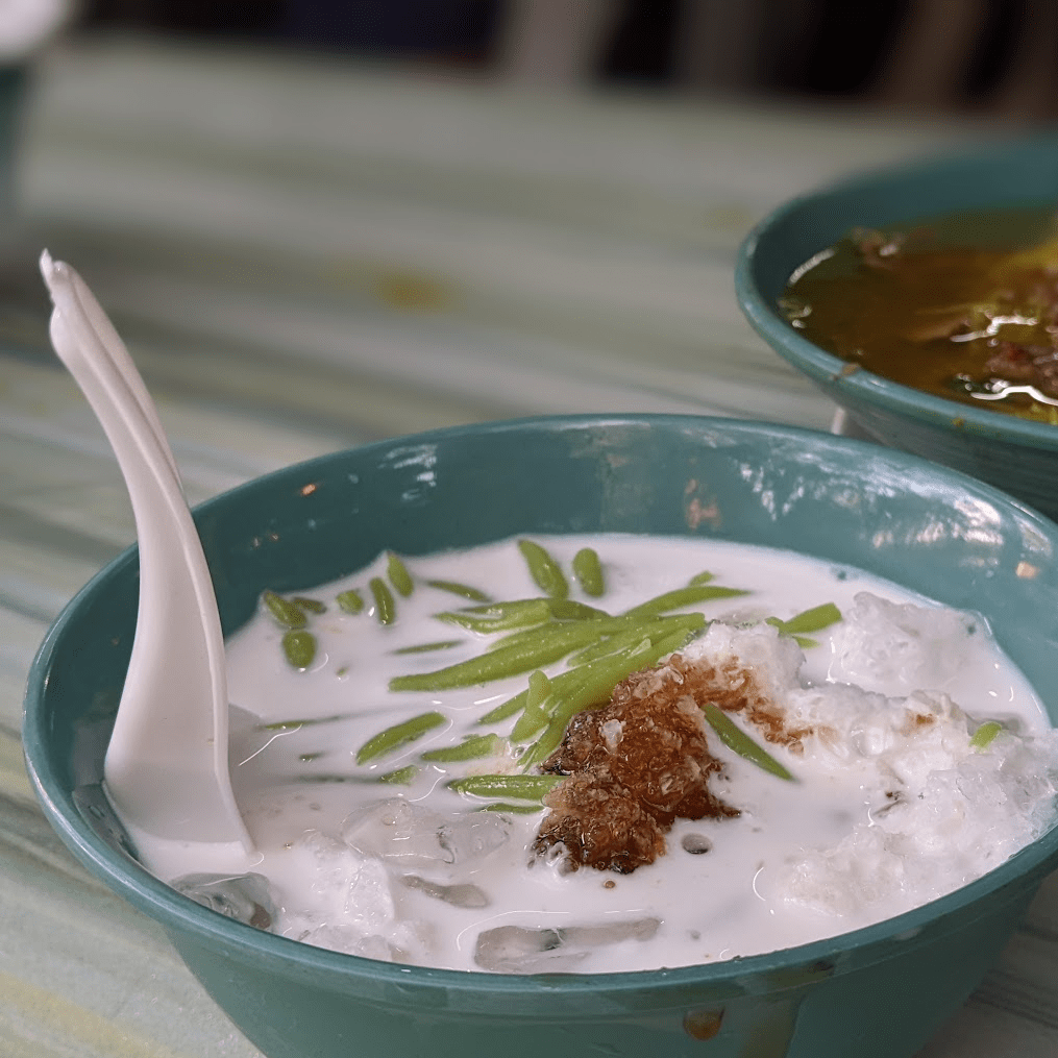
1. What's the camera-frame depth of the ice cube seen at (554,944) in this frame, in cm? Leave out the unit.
32.5
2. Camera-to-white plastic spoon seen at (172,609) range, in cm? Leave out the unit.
34.8
